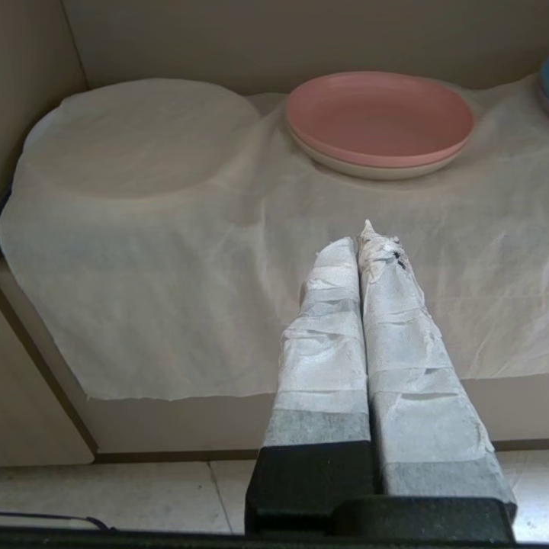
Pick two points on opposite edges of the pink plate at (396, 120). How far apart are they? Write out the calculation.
Physical size ≈ 18.5 cm
Endpoints: (286, 111), (472, 127)
Size in the image = sqrt((472 - 286)^2 + (127 - 111)^2) = 187 px
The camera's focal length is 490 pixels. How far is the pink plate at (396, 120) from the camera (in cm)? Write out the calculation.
Distance from the camera = focal length * physical size / size in the image = 490 * 18.5 / 187 = 48.5 cm
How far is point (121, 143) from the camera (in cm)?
49.6
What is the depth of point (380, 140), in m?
0.491
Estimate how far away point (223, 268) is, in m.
0.449
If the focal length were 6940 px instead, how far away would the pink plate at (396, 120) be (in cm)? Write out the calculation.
Distance from the camera = focal length * physical size / size in the image = 6940 * 18.5 / 187 = 686.6 cm
